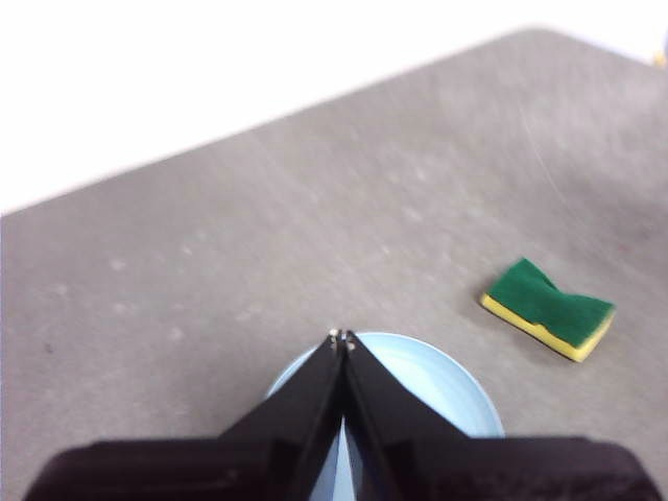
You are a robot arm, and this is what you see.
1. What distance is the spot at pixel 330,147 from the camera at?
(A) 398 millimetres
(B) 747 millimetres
(B)
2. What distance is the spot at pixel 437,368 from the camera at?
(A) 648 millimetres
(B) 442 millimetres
(B)
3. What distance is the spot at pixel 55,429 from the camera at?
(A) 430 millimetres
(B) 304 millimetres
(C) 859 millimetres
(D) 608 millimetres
(A)
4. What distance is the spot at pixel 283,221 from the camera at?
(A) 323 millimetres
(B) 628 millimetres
(B)
